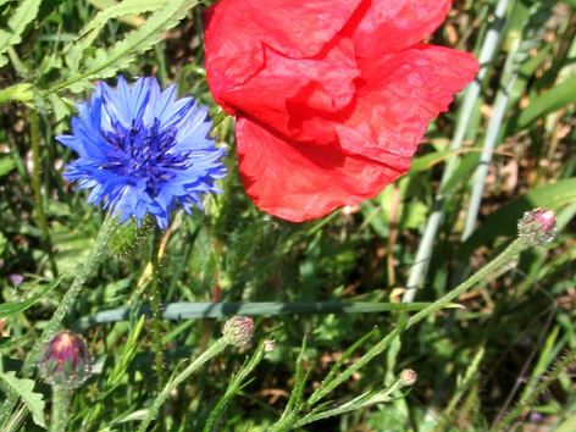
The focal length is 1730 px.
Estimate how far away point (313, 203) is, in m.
0.43
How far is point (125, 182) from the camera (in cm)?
39.3
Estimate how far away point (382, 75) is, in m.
0.45
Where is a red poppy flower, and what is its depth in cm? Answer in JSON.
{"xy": [339, 57], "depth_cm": 42.6}
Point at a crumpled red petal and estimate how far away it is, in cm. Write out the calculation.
Position in the image: (356, 138)
Endpoints: (254, 199), (474, 60)
Apparent size = √((474 - 254)² + (199 - 60)²) = 260 px
Physical size ≈ 6.5 cm
Distance from the camera = focal length × physical size / apparent size = 1730 × 6.5 / 260 = 43.2 cm
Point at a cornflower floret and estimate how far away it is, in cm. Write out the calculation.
Position in the image: (143, 150)
Endpoints: (72, 121), (215, 180)
Apparent size = √((215 - 72)² + (180 - 121)²) = 155 px
Physical size ≈ 3.6 cm
Distance from the camera = focal length × physical size / apparent size = 1730 × 3.6 / 155 = 40.2 cm
